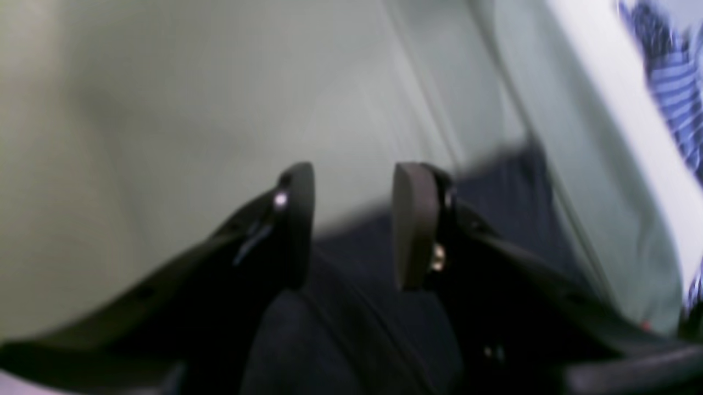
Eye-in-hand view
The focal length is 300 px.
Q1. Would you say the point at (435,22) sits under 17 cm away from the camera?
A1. No.

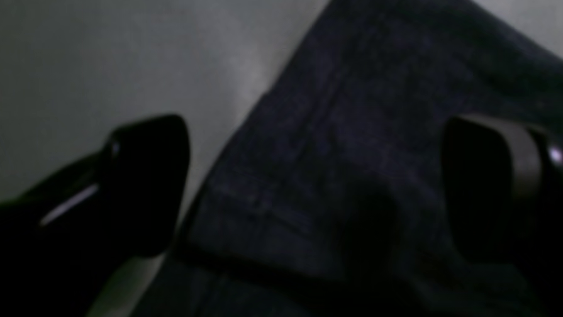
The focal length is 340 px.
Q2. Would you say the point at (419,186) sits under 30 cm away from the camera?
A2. Yes.

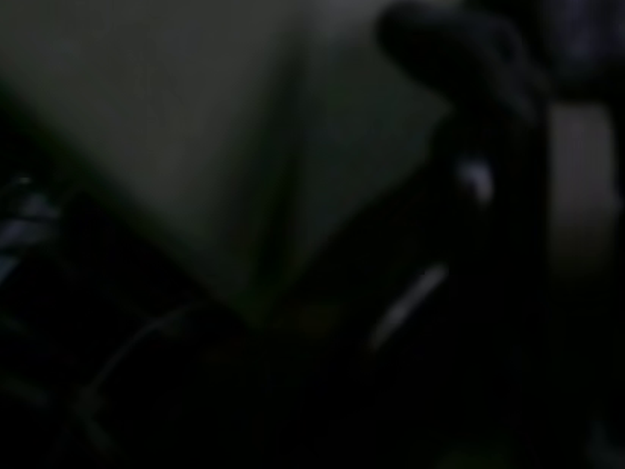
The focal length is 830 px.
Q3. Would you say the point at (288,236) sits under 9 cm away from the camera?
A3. No.

